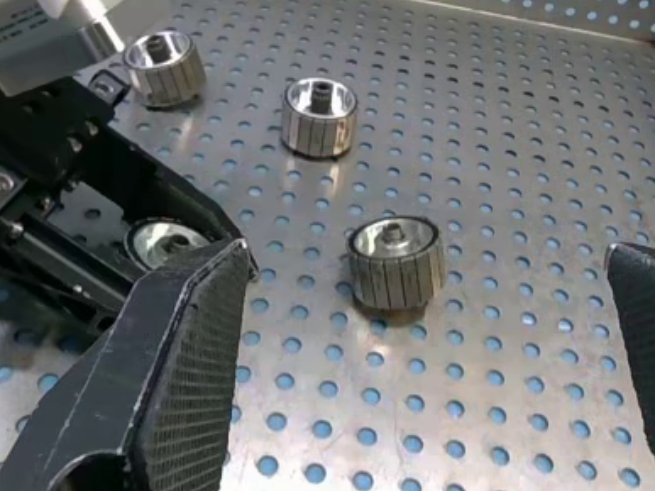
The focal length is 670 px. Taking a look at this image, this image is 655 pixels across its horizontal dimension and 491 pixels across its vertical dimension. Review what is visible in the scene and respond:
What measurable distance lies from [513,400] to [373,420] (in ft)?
0.17

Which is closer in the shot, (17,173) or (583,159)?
(17,173)

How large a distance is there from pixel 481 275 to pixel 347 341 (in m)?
0.07

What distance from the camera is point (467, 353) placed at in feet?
0.81

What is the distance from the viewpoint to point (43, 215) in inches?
8.19

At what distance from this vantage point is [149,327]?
0.07m

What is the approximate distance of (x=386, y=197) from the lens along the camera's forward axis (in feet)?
0.99

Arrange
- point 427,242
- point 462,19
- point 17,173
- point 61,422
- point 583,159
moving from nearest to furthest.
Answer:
1. point 61,422
2. point 17,173
3. point 427,242
4. point 583,159
5. point 462,19

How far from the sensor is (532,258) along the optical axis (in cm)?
28.6

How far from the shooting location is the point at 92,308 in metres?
0.22

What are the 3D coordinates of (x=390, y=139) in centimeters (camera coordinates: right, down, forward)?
(3.1, -5.3, 33.0)

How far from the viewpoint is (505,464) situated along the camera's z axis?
8.73 inches

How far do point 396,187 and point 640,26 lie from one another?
0.26 m

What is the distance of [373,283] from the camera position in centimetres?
24.8

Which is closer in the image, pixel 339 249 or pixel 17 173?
pixel 17 173

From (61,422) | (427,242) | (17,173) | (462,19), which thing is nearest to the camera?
(61,422)

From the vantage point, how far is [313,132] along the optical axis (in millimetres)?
298

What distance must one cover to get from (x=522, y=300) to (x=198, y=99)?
0.612ft

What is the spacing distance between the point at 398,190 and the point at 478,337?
0.08 meters

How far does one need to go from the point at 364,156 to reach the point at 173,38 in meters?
0.11

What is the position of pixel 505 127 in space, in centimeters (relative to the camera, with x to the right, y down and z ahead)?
(9.6, -6.3, 35.0)

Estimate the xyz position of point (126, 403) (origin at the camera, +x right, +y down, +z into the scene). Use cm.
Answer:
(-1.9, 1.5, 6.5)

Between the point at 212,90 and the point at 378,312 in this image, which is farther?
the point at 212,90
